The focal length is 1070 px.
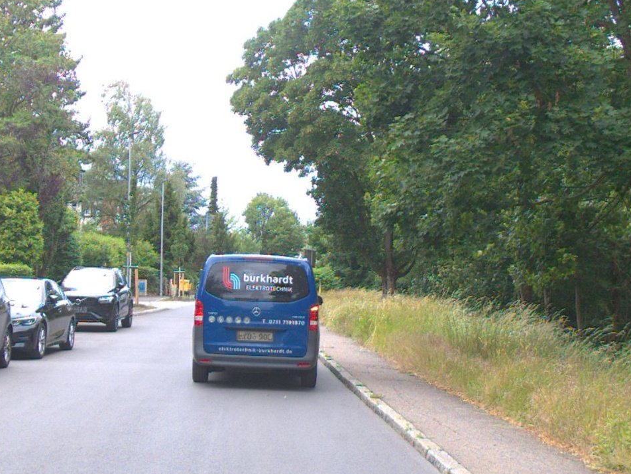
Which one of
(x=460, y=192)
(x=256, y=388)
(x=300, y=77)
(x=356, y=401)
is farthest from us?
(x=300, y=77)

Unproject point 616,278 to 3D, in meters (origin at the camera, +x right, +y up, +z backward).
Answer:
(11.16, -1.49, -40.50)

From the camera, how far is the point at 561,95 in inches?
598

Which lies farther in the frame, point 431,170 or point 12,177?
point 12,177

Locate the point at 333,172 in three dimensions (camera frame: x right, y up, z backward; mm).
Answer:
(885, 3004, -52964)

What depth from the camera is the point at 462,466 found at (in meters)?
8.64

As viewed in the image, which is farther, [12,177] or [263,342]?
[12,177]

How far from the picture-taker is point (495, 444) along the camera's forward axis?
10.1 m

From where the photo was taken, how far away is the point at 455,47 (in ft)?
48.1

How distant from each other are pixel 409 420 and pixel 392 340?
1011 centimetres

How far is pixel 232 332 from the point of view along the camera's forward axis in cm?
1478

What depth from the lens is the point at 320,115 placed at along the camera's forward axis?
169 feet

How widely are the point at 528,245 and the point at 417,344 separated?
3.64 metres

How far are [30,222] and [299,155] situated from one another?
15664 mm

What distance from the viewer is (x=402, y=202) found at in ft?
61.6

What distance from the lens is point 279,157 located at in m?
53.1

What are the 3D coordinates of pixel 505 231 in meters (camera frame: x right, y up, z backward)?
(3.20, 0.08, -18.33)

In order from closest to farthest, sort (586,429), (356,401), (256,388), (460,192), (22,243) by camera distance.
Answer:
(586,429), (356,401), (256,388), (460,192), (22,243)

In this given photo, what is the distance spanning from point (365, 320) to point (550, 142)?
39.4 ft

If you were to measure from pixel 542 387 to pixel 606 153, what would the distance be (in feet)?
15.7

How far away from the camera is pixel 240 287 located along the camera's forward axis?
14.8m

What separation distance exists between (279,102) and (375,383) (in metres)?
41.6

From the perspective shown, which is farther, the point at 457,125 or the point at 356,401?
the point at 457,125
